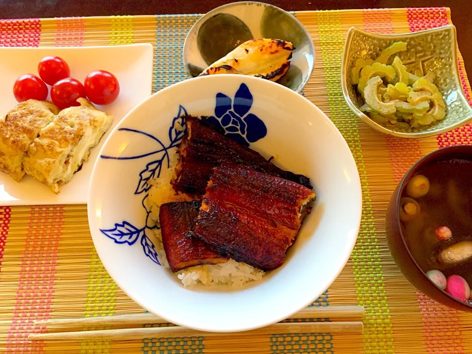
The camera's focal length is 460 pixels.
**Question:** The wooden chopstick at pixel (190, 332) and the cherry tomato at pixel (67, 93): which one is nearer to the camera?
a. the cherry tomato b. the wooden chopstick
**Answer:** b.

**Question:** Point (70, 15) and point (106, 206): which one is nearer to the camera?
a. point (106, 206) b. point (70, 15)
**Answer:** a.

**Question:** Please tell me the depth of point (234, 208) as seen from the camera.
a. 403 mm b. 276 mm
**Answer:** b.

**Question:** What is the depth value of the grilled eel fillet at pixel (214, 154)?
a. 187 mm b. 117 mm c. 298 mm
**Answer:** c.

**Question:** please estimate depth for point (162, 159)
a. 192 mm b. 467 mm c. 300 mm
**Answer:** c.

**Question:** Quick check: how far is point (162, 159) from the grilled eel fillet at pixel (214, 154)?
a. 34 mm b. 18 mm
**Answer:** a.

